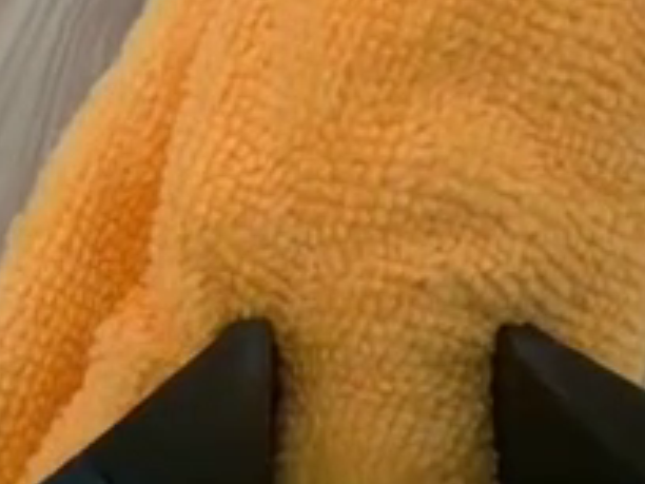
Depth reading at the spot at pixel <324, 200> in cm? ~10.8 cm.
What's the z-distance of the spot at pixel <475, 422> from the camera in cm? ~10.4 cm.
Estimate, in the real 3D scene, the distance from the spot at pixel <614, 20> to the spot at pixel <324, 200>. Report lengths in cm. ~3.9 cm.
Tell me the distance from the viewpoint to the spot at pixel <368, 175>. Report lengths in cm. ~10.8 cm.
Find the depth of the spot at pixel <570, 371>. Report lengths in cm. ~9.2 cm.
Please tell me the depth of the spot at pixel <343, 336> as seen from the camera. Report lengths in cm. ~10.5 cm.
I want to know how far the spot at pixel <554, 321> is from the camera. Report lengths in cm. ~10.8 cm.
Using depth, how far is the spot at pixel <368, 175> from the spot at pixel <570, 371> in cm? ~3.0 cm.
